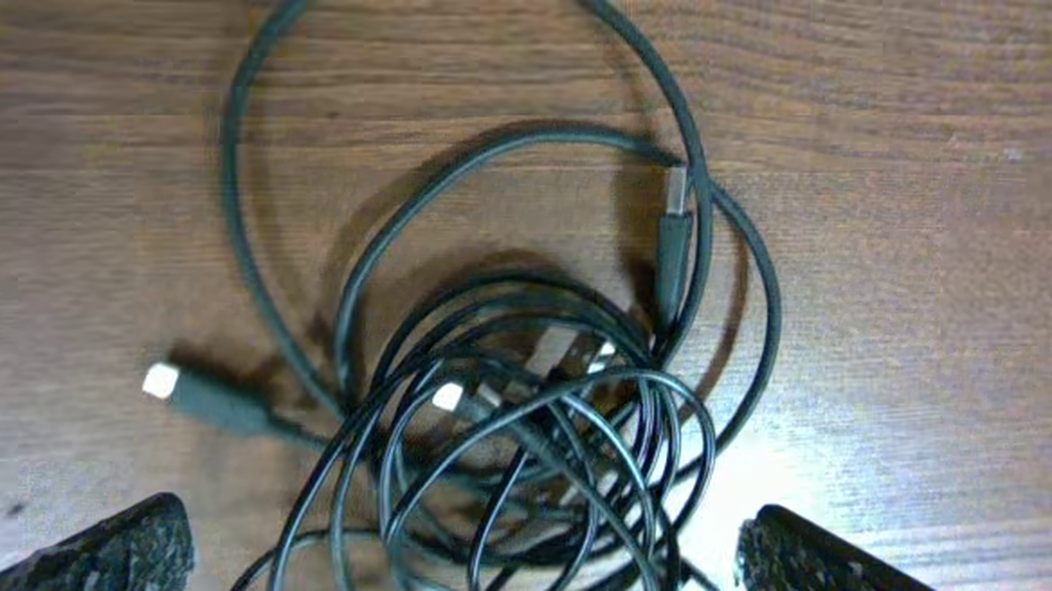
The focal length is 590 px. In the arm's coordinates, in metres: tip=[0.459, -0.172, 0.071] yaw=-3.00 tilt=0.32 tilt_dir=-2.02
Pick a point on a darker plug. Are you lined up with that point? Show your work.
Darker plug: pixel (674, 215)
Going straight down, the gripper lands at: (432, 401)
Offset right in the picture ≈ 0.068 m
Offset up in the picture ≈ 0.051 m
Picture right, in the arm's axes = (cos(yaw), sin(yaw)) = (cos(-3.00), sin(-3.00)) = (-0.990, -0.141)
Picture up, in the arm's axes = (-sin(yaw), cos(yaw)) = (0.141, -0.990)
Move = offset right · picture right + offset up · picture up = 0.068 · (-0.990, -0.141) + 0.051 · (0.141, -0.990) = (-0.060, -0.060) m
New position = tip + move = (0.459, -0.172) + (-0.060, -0.060) = (0.399, -0.232) m
Length of the move = √((-0.060)² + (-0.060)²) = 0.085 m
Lined up (within 0.02 m)? 0.085 ≥ 0.02, so no
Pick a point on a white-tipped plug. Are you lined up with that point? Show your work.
White-tipped plug: pixel (170, 381)
Going straight down, the gripper lands at: (432, 401)
Offset right in the picture ≈ -0.068 m
Offset up in the picture ≈ 0.008 m
Picture right, in the arm's axes = (cos(yaw), sin(yaw)) = (cos(-3.00), sin(-3.00)) = (-0.990, -0.141)
Picture up, in the arm's axes = (-sin(yaw), cos(yaw)) = (0.141, -0.990)
Move = offset right · picture right + offset up · picture up = -0.068 · (-0.990, -0.141) + 0.008 · (0.141, -0.990) = (0.068, 0.002) m
New position = tip + move = (0.459, -0.172) + (0.068, 0.002) = (0.527, -0.170) m
Length of the move = √(0.068² + 0.002²) = 0.068 m
Lined up (within 0.02 m)? 0.068 ≥ 0.02, so no
